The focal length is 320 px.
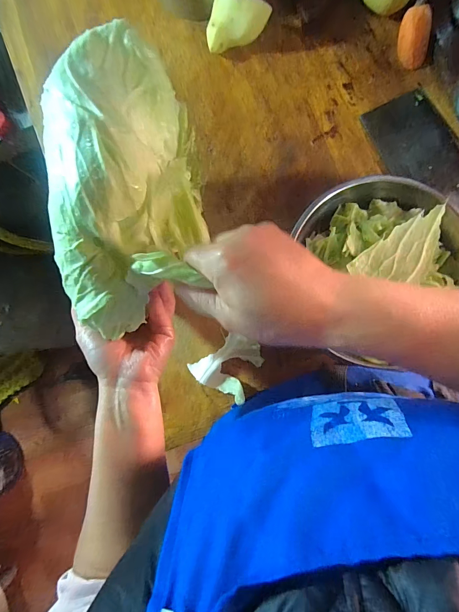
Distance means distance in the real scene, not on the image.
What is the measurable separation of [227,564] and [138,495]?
173mm

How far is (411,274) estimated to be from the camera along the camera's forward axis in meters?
0.392

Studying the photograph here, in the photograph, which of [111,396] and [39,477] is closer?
[111,396]

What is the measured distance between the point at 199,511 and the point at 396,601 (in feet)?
0.348

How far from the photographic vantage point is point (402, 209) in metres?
0.423

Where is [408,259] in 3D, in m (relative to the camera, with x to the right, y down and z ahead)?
(0.222, -0.057, 0.392)

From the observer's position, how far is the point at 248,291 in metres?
0.200

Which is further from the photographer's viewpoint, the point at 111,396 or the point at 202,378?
the point at 202,378

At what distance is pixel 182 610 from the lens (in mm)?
147

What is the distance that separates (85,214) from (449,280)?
0.415 meters

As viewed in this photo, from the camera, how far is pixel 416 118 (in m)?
0.459

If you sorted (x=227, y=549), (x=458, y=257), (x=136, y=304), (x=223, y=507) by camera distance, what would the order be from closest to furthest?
1. (x=227, y=549)
2. (x=223, y=507)
3. (x=136, y=304)
4. (x=458, y=257)

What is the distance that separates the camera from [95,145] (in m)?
0.210

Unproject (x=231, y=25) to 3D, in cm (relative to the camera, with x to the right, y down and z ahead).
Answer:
(0.3, -39.4, 44.5)

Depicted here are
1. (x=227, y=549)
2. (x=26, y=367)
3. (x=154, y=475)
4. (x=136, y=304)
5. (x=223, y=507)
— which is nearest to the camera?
(x=227, y=549)

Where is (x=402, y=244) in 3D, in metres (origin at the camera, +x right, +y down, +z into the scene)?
(0.214, -0.076, 0.391)

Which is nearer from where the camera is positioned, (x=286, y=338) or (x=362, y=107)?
(x=286, y=338)

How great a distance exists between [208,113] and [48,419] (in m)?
1.412

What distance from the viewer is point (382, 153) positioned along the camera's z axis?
18.08 inches

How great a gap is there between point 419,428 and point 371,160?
1.314ft

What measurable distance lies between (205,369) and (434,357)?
0.301 metres

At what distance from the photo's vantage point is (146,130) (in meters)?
0.265

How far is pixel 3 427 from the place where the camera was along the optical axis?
1.284 m
